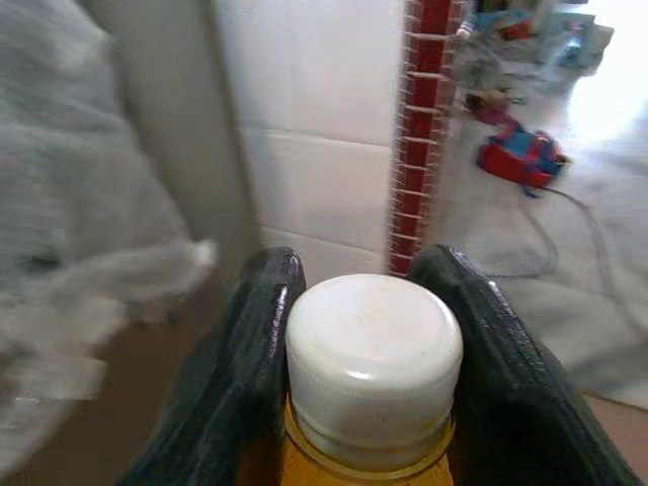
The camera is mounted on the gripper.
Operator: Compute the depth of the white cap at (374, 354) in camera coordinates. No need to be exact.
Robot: 6 centimeters
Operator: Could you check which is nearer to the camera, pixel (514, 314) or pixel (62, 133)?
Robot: Pixel (514, 314)
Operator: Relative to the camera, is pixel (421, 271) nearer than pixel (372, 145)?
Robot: Yes
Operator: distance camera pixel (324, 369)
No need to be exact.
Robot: 6 centimeters
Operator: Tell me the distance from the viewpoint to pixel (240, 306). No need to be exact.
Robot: 7 centimeters
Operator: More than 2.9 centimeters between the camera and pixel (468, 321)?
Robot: Yes
